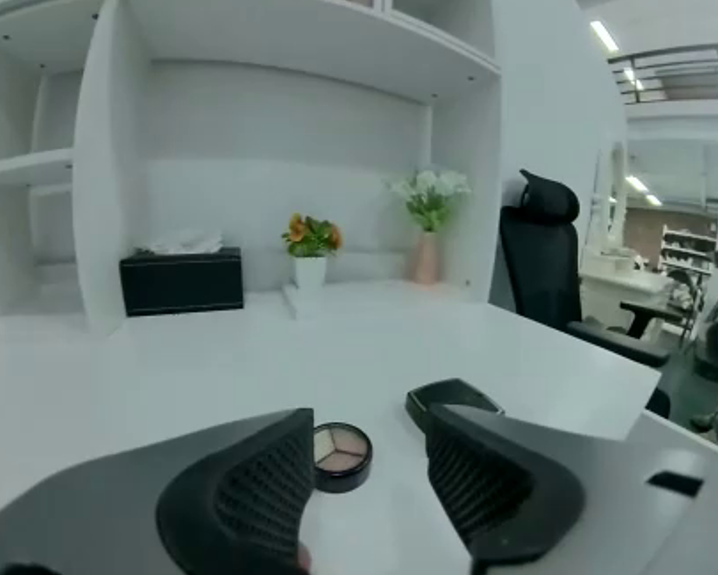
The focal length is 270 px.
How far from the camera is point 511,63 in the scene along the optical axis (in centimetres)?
69.9

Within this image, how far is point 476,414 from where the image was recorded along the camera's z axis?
0.079m

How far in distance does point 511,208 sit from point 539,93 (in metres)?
0.572

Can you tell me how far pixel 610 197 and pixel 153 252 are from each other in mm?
2128

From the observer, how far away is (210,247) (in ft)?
1.510

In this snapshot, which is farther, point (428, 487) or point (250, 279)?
point (250, 279)

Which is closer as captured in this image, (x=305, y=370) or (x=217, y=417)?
(x=217, y=417)

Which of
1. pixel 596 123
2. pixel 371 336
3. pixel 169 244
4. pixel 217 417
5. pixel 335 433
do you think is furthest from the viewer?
pixel 596 123

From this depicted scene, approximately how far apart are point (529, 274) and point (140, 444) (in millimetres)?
964

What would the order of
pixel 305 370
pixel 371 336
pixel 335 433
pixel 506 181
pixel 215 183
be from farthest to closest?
pixel 506 181, pixel 215 183, pixel 371 336, pixel 305 370, pixel 335 433

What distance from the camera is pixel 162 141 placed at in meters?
0.430

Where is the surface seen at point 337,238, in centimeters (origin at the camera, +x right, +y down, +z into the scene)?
(-4.5, -10.2, 55.1)

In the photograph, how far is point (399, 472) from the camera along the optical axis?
160 mm

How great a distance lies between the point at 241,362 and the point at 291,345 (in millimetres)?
71

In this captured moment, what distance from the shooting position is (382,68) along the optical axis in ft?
1.565

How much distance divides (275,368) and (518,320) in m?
0.438

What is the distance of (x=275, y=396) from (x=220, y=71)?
2.058 ft

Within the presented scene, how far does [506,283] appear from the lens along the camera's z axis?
883mm

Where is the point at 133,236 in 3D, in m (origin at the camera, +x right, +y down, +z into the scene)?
(-0.416, -0.092, 0.406)

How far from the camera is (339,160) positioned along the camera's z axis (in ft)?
1.954

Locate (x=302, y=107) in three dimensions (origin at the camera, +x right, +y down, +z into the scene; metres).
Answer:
(-0.130, -0.405, 0.527)

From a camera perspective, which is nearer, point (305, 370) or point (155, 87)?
point (305, 370)

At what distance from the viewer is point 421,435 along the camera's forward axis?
7.67 inches
